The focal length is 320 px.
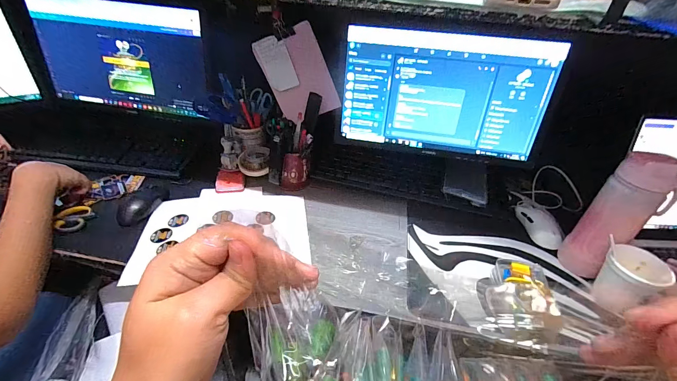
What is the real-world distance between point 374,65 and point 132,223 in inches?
22.50

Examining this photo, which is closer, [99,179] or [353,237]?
[353,237]

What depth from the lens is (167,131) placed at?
80.1 cm

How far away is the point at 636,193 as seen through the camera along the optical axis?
47.4cm

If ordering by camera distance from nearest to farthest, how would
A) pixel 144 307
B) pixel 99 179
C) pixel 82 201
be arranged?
pixel 144 307 < pixel 82 201 < pixel 99 179

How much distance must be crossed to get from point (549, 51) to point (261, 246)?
0.69 metres

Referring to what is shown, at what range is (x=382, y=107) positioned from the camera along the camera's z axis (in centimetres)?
69.9

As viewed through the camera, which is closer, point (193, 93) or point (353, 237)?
point (353, 237)

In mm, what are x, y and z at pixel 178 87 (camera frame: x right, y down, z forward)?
(-386, -249, 764)

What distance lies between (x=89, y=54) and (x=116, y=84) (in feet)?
0.27

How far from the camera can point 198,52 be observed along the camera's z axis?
0.71m

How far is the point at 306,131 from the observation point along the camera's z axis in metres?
0.68

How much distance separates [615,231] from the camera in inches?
19.99

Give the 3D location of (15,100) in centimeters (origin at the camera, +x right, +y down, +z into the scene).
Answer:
(-79.7, -22.1, 78.0)

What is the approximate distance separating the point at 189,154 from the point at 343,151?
391 mm

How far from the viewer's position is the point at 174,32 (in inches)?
27.55

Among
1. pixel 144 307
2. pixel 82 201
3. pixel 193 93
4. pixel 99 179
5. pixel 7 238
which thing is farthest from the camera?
pixel 193 93

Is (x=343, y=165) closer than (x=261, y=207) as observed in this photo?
No

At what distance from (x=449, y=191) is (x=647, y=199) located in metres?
0.31

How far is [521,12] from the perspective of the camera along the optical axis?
1.228 feet

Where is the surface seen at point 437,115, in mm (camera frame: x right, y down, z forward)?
(215, -163, 687)

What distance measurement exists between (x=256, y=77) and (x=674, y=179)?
809mm

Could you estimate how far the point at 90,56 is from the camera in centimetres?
75.7
